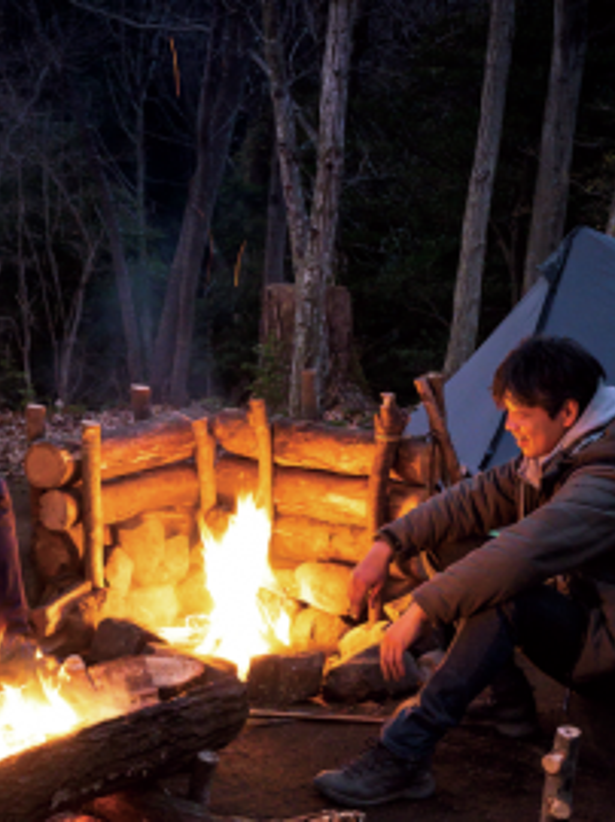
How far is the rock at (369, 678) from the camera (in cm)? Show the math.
Opposite edges: (322, 685), (418, 666)
Physical size ≈ 38.6 cm
Apparent size = √((418 − 322)² + (685 − 666)²) = 98 px
Focal length ≈ 900 px
Distance = focal length × physical size / apparent size = 900 × 38.6 / 98 = 354.5 cm
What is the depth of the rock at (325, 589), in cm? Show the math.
Opposite edges: (293, 586), (350, 586)
Physical size ≈ 27.6 cm
Apparent size = 350 − 293 = 57 px
Distance = focal length × physical size / apparent size = 900 × 27.6 / 57 = 435.8 cm
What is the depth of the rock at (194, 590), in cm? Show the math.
Opposite edges: (193, 570), (201, 614)
Physical size ≈ 22.9 cm
Apparent size = √((201 − 193)² + (614 − 570)²) = 45 px
Distance = focal length × physical size / apparent size = 900 × 22.9 / 45 = 458.0 cm
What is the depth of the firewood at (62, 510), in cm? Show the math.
Opposite edges: (38, 510), (80, 510)
Physical size ≈ 20.0 cm
Apparent size = 80 − 38 = 42 px
Distance = focal length × physical size / apparent size = 900 × 20.0 / 42 = 428.6 cm
